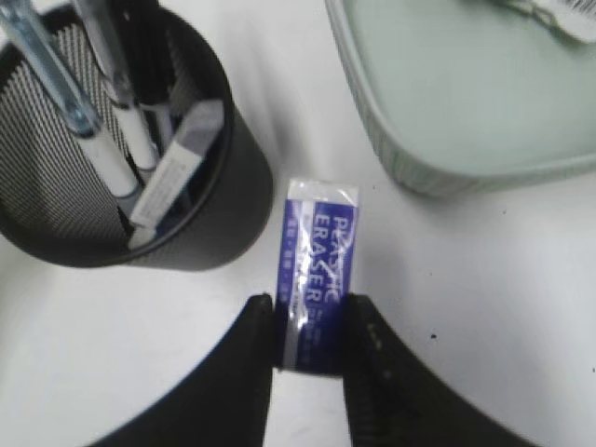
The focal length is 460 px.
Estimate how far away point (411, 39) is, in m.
0.237
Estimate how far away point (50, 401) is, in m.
0.227
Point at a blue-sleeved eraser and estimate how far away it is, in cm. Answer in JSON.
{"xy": [317, 262], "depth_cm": 11.9}
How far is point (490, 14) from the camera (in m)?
0.235
